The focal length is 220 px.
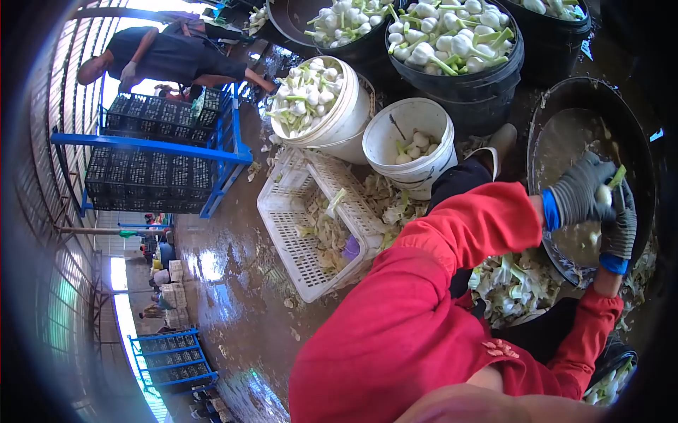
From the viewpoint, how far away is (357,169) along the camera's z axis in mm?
1008

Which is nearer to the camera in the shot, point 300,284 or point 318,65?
point 318,65

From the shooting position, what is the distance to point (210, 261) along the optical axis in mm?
2498

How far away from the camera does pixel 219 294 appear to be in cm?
228.2

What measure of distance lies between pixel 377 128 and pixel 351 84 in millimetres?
173

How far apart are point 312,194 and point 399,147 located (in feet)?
1.844

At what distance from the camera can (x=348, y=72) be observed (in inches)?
21.70

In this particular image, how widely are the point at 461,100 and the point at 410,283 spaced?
46.6cm

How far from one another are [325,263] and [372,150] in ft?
1.708

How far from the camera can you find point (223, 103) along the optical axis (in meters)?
2.116

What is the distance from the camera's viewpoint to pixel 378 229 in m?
0.728

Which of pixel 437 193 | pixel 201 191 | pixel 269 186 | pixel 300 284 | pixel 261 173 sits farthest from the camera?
pixel 201 191

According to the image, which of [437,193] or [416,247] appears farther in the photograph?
[437,193]

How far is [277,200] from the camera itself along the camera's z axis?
1.033 metres

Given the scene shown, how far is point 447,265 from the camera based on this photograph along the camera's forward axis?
0.243 m

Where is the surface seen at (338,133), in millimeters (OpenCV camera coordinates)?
(-7, -234, 642)

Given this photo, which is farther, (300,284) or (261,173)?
(261,173)

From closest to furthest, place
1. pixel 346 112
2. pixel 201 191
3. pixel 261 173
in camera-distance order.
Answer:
pixel 346 112 < pixel 261 173 < pixel 201 191

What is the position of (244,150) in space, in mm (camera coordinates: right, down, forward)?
(-780, -482, 1600)

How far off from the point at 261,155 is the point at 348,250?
44.17 inches

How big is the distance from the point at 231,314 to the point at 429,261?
251.8 cm

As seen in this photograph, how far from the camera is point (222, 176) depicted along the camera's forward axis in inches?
70.12

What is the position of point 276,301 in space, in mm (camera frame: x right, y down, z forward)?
(-453, 644, 1385)
